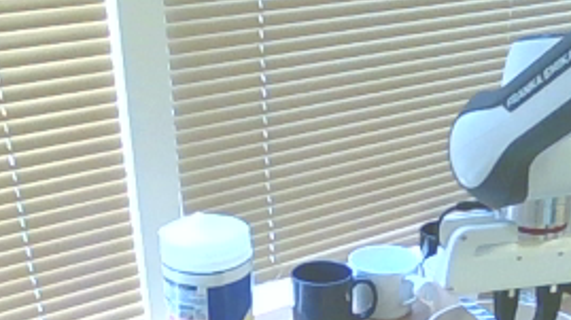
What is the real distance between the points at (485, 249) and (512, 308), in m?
0.082
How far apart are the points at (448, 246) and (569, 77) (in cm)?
27.6
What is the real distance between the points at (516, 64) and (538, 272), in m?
0.216
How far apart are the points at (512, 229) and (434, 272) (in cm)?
8.9
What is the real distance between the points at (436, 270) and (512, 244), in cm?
7.9
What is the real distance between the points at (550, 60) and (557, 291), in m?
0.344
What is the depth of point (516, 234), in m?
0.838
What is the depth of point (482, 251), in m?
0.845
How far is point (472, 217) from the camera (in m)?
0.841
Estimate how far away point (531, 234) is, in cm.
83.0
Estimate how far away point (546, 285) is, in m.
0.875
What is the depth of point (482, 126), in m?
0.679
